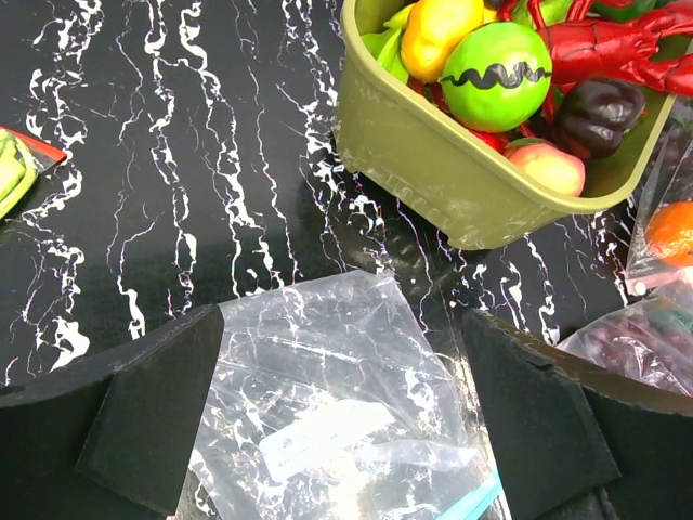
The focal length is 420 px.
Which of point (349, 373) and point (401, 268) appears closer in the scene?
point (349, 373)

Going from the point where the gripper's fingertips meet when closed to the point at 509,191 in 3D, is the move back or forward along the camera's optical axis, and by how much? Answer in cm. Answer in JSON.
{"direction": "forward", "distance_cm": 17.5}

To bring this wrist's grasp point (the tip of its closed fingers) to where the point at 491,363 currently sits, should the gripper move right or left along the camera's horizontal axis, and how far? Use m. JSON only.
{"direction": "right", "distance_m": 0.043}

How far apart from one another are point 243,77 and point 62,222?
0.244 m

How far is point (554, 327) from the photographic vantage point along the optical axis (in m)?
0.467

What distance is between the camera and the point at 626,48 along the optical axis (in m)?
0.355

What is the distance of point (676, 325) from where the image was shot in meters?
0.447

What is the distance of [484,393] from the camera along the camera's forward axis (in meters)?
0.129

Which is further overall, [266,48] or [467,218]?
[266,48]

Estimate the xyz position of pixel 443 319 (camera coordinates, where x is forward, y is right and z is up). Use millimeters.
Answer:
(442, 100, -58)

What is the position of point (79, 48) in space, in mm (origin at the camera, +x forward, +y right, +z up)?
(443, -285, 229)

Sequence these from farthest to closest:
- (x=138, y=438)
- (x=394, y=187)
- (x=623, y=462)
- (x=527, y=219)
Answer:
(x=394, y=187), (x=527, y=219), (x=138, y=438), (x=623, y=462)

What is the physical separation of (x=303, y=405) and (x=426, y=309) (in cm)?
15.7

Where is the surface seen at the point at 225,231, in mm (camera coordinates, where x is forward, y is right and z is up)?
(418, -121, 32)

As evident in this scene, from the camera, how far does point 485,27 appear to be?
31.7 centimetres

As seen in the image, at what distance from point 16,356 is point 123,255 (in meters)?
0.117

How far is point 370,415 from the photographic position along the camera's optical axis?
15.57 inches

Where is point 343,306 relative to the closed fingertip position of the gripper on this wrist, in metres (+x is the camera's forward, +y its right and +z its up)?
(0.273, -0.002, -0.023)

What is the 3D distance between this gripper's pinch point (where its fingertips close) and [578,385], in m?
0.082

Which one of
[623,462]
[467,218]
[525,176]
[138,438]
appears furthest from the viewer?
[467,218]

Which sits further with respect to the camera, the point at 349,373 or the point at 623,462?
the point at 349,373

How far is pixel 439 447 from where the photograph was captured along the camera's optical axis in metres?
0.400

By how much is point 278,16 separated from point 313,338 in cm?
39.5

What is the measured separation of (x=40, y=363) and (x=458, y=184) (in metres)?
0.380

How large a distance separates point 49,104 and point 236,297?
10.71 inches

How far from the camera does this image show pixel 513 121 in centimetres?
33.2

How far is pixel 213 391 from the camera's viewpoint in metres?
0.372
